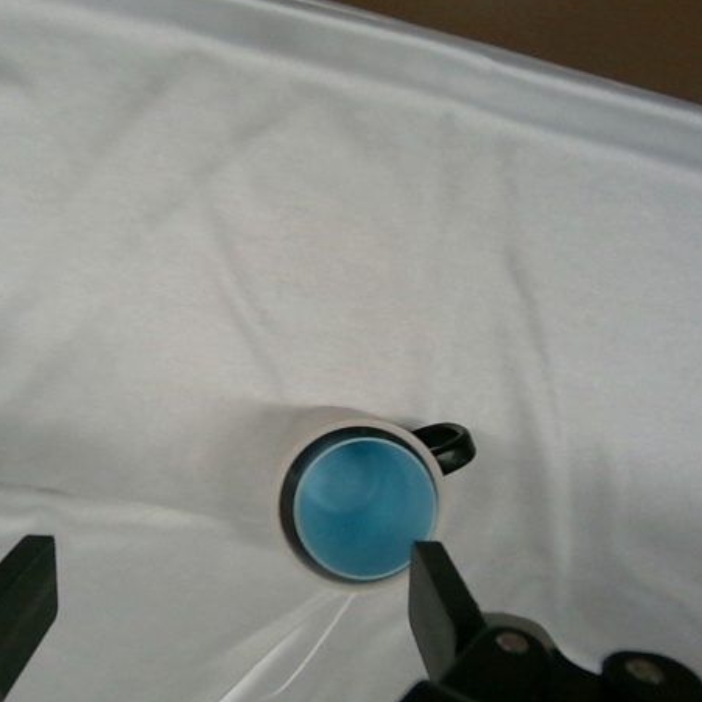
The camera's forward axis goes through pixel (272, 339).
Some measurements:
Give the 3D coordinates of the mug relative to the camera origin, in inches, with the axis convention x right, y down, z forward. [2.3, 3.5, 15.3]
